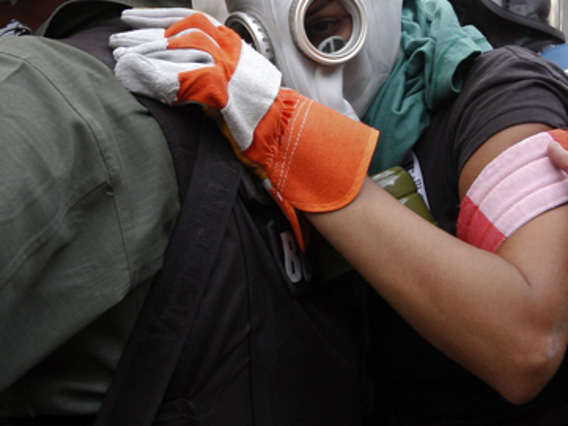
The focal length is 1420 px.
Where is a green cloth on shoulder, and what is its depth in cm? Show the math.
Pixel: (420, 76)
Opposite edges: (375, 173), (449, 2)
Apparent size = √((449 - 375)² + (173 - 2)²) = 186 px
Real size ≈ 18.0 cm
Distance = focal length · real size / apparent size = 1420 · 18.0 / 186 = 137.4 cm
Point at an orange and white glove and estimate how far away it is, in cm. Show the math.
Pixel: (246, 106)
Opposite edges: (126, 18), (359, 190)
Apparent size = √((359 - 126)² + (190 - 18)²) = 290 px
Real size ≈ 24.0 cm
Distance = focal length · real size / apparent size = 1420 · 24.0 / 290 = 117.5 cm
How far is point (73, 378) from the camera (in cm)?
109.6
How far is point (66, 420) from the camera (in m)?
1.114
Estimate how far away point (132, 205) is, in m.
1.086
